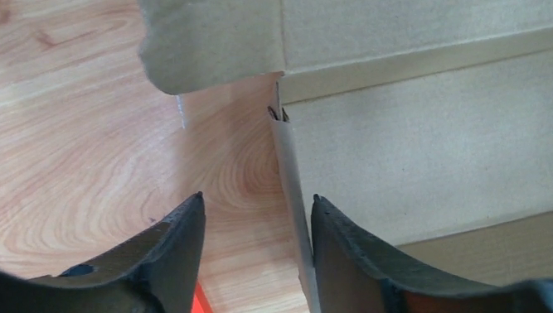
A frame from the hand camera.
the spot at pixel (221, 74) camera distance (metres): 0.166
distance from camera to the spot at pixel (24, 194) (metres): 0.170
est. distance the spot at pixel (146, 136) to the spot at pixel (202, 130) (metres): 0.027
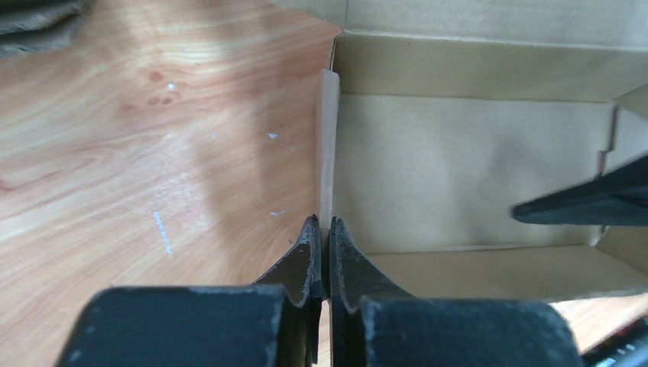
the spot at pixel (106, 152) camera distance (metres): 0.147
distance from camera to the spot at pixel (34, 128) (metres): 0.138
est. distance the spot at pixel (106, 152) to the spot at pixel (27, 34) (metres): 0.064
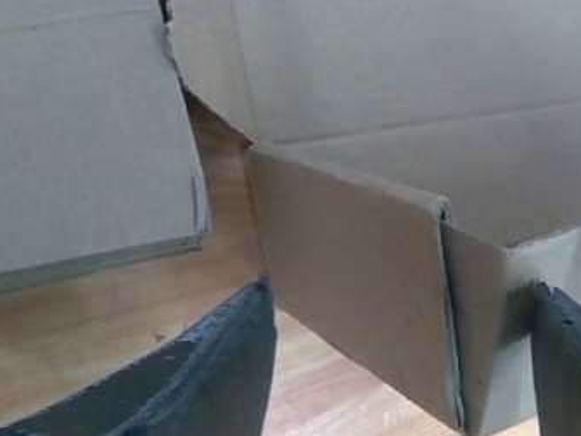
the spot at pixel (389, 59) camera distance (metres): 0.256
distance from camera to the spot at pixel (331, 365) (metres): 0.239
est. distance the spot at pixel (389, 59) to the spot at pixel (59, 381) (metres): 0.144
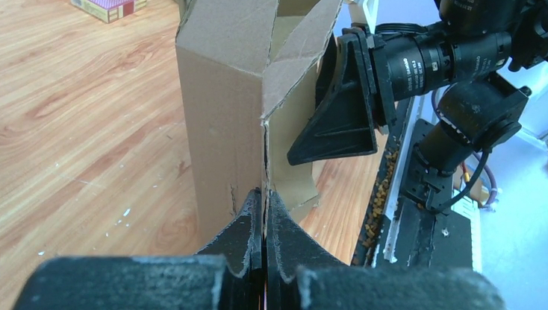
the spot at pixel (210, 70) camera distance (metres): 0.131
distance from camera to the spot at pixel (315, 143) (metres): 0.289
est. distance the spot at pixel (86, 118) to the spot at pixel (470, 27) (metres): 0.371
